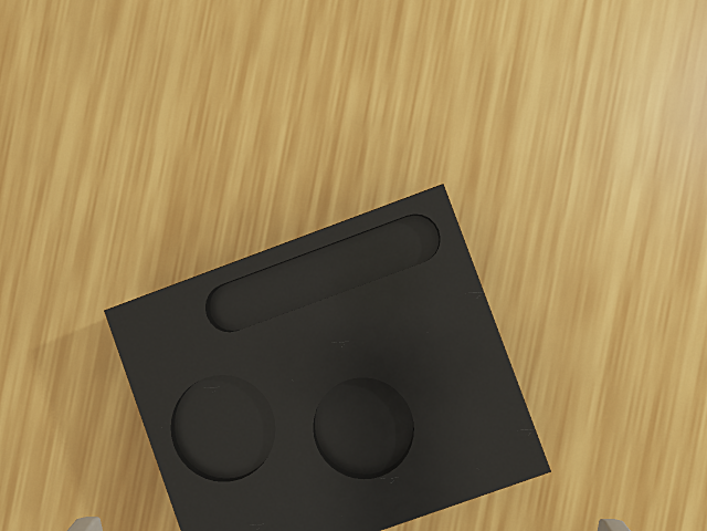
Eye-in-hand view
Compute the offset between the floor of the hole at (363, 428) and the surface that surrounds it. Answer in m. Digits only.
0.006
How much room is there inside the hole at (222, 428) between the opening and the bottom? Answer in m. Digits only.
0.004
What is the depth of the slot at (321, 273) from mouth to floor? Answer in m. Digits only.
0.006
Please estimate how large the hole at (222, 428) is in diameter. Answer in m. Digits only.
0.048
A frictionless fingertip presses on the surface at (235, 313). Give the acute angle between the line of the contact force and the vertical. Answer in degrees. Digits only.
0
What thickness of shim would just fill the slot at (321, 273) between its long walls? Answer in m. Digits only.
0.022
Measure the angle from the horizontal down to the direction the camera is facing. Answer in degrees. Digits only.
87
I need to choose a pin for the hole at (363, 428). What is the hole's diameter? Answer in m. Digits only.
0.045
